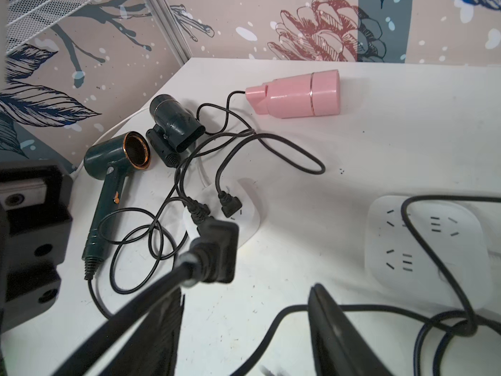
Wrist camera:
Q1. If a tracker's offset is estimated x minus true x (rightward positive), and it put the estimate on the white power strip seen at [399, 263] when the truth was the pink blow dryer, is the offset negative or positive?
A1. Positive.

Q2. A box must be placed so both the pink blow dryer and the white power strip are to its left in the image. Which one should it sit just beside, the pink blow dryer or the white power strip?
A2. The white power strip.

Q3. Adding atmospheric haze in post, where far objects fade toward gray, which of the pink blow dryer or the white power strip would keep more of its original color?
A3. The white power strip.

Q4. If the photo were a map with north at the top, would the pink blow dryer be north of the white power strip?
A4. Yes.

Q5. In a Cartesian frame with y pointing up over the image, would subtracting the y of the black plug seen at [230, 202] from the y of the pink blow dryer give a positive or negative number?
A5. Positive.

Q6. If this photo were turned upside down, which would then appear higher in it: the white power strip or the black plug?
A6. The white power strip.

